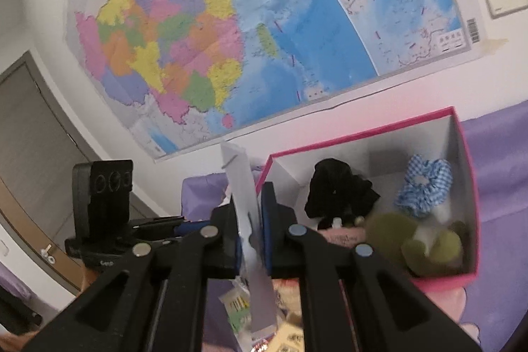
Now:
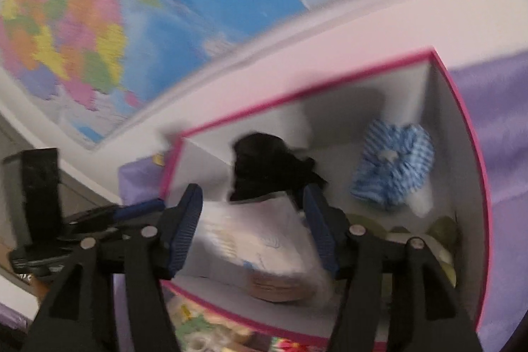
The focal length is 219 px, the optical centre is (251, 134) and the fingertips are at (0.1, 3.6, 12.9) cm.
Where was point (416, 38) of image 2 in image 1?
[444, 99]
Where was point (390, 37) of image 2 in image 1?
[428, 99]
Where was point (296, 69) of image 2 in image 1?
[364, 117]
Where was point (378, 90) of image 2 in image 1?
[418, 134]
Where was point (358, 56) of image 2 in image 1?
[407, 111]
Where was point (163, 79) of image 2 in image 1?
[264, 110]
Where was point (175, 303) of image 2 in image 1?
[231, 294]
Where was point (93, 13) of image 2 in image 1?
[214, 46]
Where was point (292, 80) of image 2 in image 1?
[361, 124]
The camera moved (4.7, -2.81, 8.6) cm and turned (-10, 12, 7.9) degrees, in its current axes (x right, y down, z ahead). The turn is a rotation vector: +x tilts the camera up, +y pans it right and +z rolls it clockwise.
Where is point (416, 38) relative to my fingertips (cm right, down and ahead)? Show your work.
Match in image 1: (444, 99)
Lens distortion: too large to triangulate
Depth by eye ≈ 13.3 cm
Right of the camera ≈ 14.0 cm
Down from the camera ≈ -8.1 cm
Offset = (right, down, depth) - fingertips = (14.0, -8.1, 13.3) - (0.1, 3.6, 12.9) = (13.9, -11.7, 0.4) cm
If I closed now, would that point be between the fingertips? no
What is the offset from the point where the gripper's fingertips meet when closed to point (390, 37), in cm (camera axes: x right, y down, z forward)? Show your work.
Match in image 1: (428, 99)
Lens distortion: too large to triangulate
Depth by eye ≈ 14.3 cm
Right of the camera ≈ 11.7 cm
Down from the camera ≈ -8.1 cm
Offset = (right, down, depth) - fingertips = (11.7, -8.1, 14.3) - (0.1, 3.6, 12.9) = (11.6, -11.7, 1.4) cm
If I closed now, would that point be between the fingertips? no
